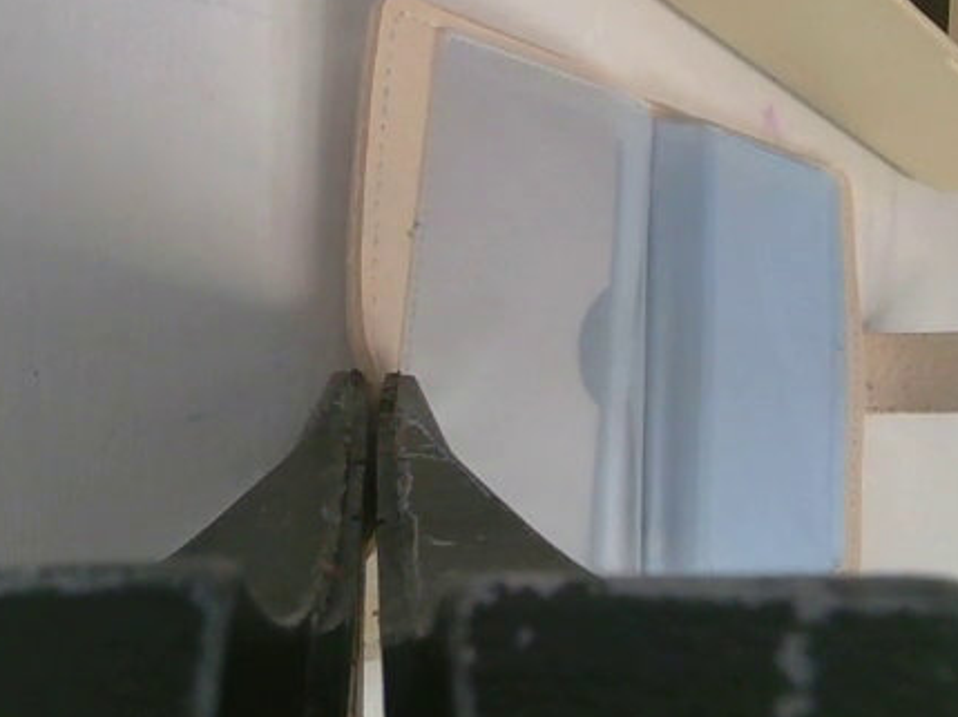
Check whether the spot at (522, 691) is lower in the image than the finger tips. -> Yes.
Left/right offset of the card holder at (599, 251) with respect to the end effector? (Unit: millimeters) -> Right 43 mm.
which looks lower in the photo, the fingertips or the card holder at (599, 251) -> The fingertips.
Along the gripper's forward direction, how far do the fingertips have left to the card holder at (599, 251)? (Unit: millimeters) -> 39 mm.
